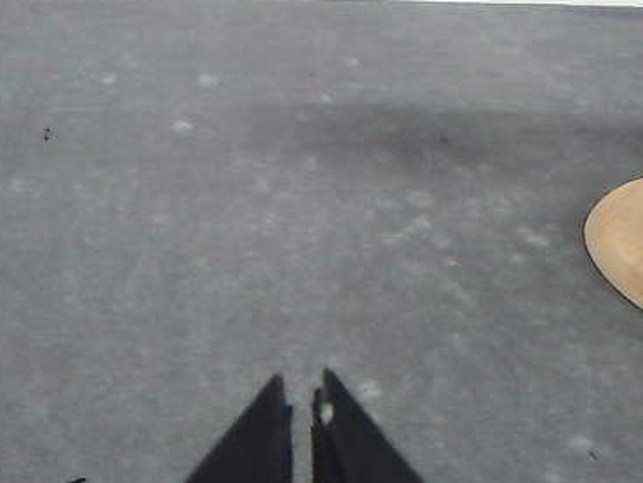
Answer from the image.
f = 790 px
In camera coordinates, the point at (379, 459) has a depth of 3.9 inches.
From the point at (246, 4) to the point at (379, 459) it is 24.8 inches.
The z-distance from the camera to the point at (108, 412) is 11.0 inches.
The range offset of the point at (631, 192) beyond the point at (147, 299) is 3.7 inches.
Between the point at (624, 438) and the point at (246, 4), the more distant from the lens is the point at (246, 4).
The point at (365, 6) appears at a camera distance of 27.7 inches.
